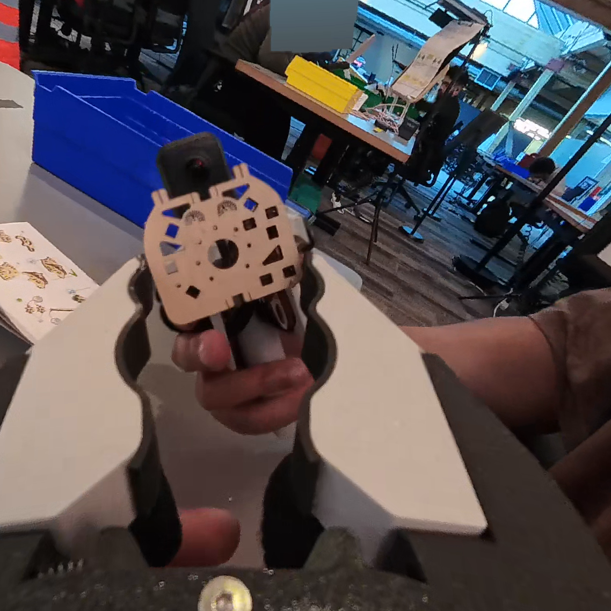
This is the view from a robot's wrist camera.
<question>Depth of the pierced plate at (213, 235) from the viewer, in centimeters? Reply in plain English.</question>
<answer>That's 13 centimetres.</answer>
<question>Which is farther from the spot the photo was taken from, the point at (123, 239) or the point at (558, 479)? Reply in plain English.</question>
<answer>The point at (123, 239) sits farther back.</answer>
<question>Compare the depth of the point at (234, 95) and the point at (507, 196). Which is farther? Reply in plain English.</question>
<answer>the point at (507, 196)</answer>
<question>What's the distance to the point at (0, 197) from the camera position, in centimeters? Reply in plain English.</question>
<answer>Around 39 centimetres.</answer>
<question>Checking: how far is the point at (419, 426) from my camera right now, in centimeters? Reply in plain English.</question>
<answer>Its depth is about 8 centimetres.</answer>
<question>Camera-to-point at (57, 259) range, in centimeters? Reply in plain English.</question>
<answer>Somewhere near 36 centimetres.</answer>
